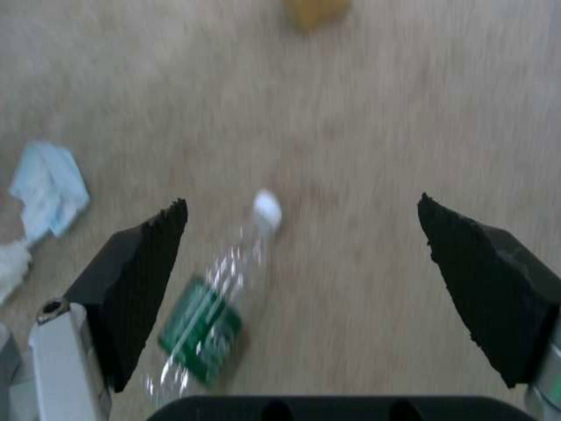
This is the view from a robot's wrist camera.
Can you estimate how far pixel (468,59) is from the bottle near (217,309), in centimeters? That's roughly 36.3 centimeters.
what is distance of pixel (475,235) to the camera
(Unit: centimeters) The camera is 9.1 centimeters from pixel (475,235).
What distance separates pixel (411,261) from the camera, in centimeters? Approximately 27.8 centimeters.
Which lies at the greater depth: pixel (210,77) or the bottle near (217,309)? Pixel (210,77) is more distant.
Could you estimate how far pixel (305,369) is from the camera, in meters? It's roughly 0.263 meters from the lens.
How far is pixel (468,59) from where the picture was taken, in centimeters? I'd estimate 34.5 centimeters.
